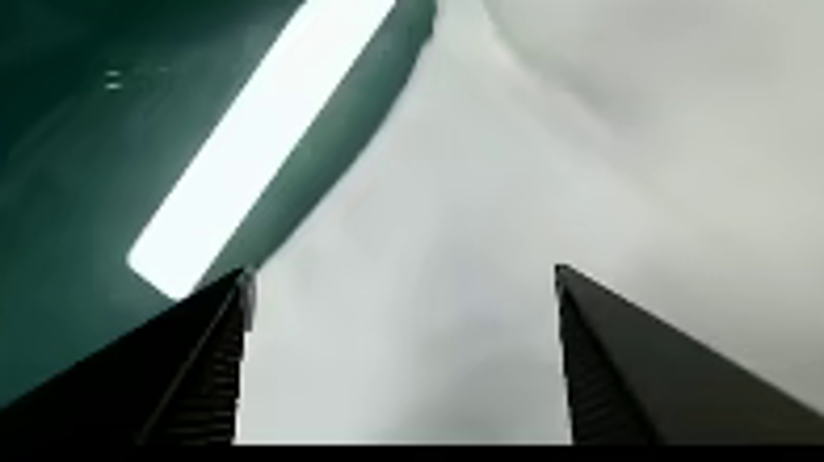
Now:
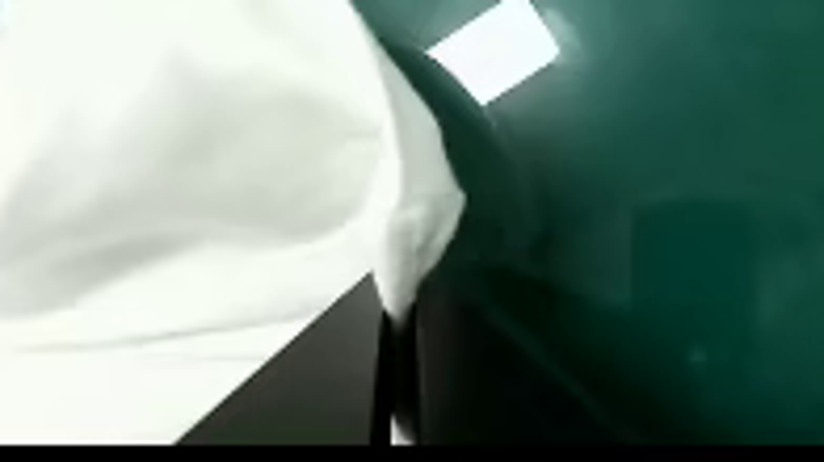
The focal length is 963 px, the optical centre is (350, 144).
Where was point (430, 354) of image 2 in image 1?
on the gripper
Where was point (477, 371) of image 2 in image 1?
on the gripper
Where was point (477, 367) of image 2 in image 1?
on the gripper
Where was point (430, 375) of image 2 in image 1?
on the gripper
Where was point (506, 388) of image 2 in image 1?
on the gripper
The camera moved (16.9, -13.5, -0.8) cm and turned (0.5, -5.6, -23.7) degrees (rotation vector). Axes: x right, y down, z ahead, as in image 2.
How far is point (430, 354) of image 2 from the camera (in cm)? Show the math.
In image 1: it moves with the camera, so can't triangulate
Depth by eye ~ 12.9 cm
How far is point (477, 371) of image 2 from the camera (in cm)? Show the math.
In image 1: it moves with the camera, so can't triangulate
Depth by eye ~ 12.1 cm
